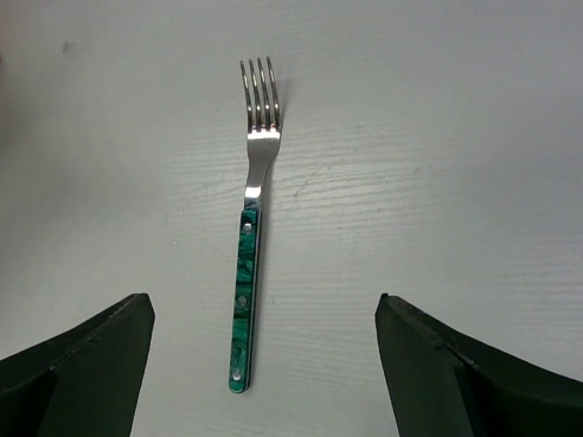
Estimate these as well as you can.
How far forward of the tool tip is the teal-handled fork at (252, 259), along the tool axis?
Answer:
about 100 mm
